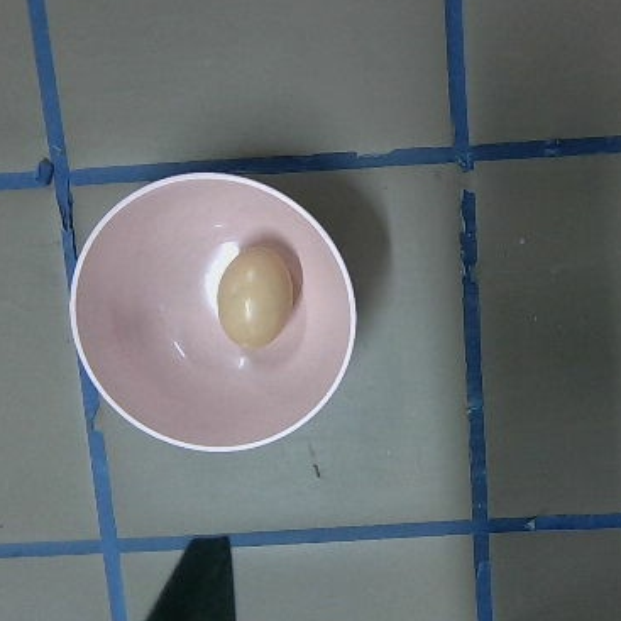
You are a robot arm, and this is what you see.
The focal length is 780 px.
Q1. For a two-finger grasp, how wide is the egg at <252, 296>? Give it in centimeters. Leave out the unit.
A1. 4.5

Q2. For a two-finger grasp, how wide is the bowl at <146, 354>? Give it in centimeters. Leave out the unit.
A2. 14.8

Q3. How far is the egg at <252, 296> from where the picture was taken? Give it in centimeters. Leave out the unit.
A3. 43.7

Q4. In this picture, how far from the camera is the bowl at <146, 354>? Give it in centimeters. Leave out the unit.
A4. 44.9

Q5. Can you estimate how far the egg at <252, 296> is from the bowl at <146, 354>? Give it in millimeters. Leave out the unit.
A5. 73

